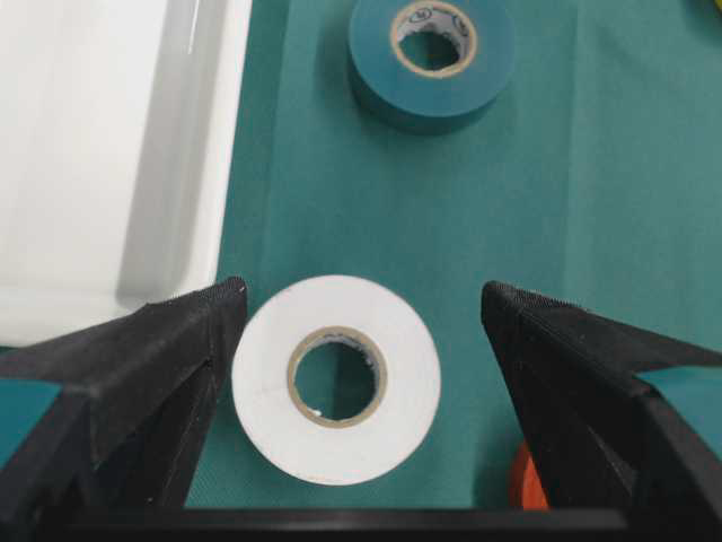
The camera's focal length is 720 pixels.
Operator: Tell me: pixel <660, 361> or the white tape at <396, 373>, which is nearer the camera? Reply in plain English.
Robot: Of pixel <660, 361> and the white tape at <396, 373>, the shallower in depth is pixel <660, 361>.
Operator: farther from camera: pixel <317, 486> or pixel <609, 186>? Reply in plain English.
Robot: Measured from the camera, the farther of pixel <317, 486> and pixel <609, 186> is pixel <609, 186>.
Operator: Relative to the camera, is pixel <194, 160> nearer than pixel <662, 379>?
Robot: No.
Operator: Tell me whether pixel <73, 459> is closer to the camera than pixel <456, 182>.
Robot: Yes.
